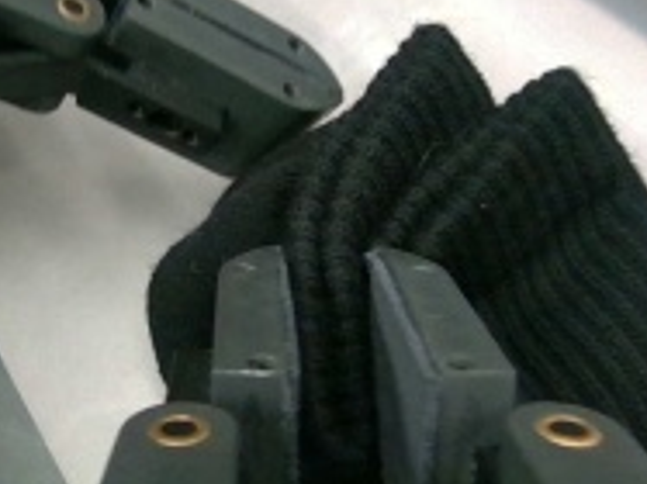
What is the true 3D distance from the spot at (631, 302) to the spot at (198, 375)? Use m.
About 0.056 m

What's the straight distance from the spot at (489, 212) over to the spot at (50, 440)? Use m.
About 0.090 m

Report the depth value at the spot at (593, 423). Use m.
About 0.069 m

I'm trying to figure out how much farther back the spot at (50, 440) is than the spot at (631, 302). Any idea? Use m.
About 0.035 m

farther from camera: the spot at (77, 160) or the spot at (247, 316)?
The spot at (77, 160)

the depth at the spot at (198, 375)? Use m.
About 0.082 m

